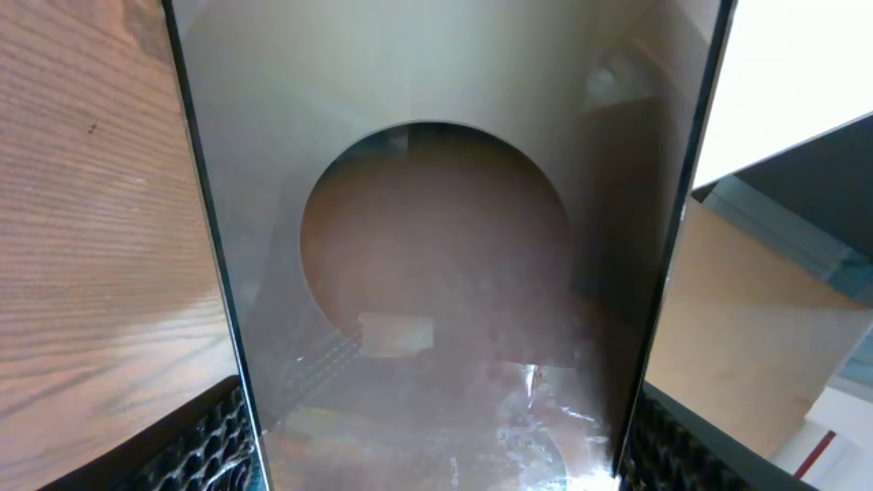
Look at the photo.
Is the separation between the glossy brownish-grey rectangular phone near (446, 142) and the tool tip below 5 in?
Yes
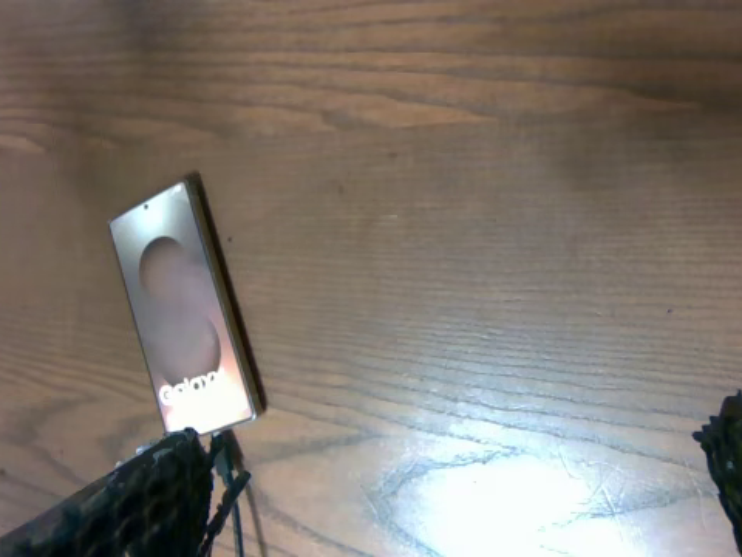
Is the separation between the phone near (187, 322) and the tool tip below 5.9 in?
No
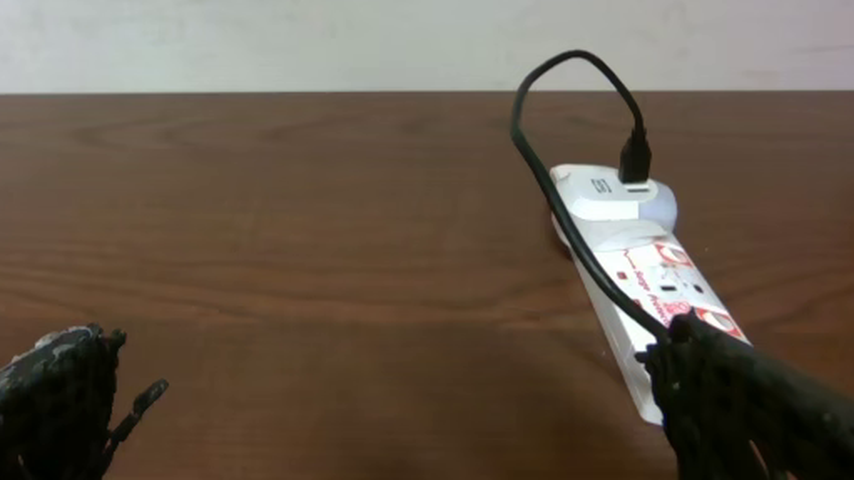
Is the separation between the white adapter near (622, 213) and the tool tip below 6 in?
No
